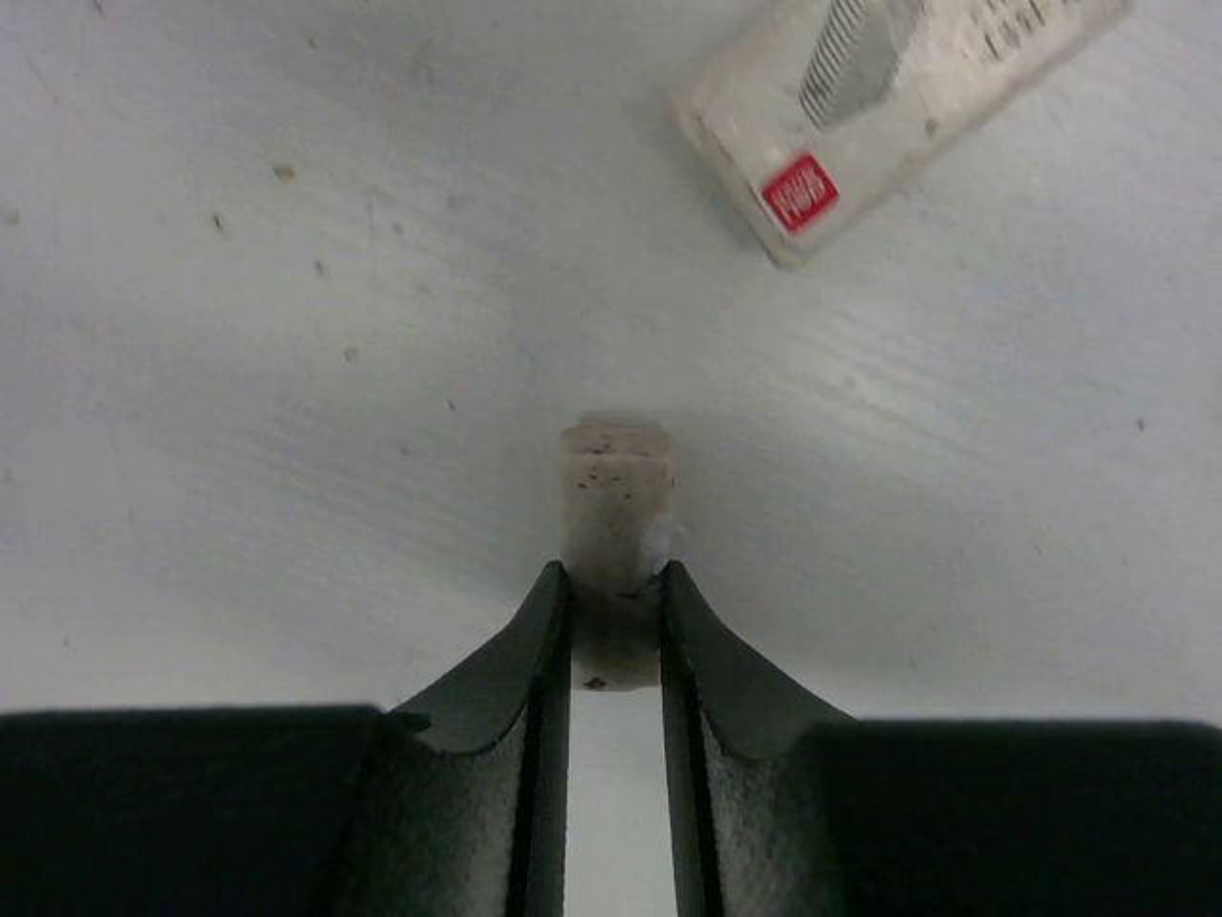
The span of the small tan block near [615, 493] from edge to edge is 2 centimeters.
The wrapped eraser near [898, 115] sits 10 centimeters from the camera.
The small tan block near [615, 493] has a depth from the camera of 13 centimeters.
